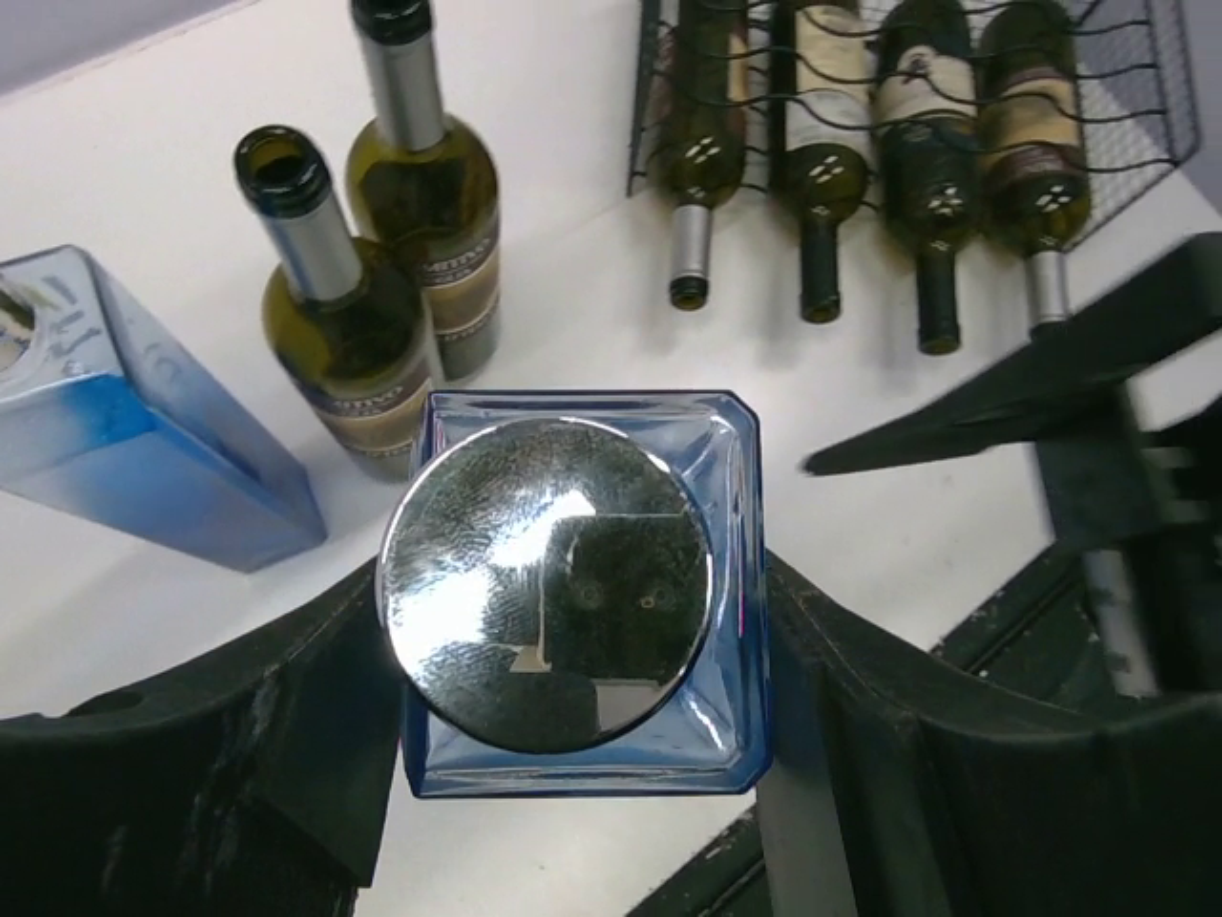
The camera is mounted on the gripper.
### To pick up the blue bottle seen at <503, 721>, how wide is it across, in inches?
approx. 2.3 inches

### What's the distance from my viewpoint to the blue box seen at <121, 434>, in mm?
approx. 251 millimeters

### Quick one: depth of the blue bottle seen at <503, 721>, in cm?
approx. 9.3 centimeters

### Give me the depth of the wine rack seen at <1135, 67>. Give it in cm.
approx. 65.8 centimeters

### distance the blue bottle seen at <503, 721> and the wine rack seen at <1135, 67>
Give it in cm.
approx. 83.3 centimeters

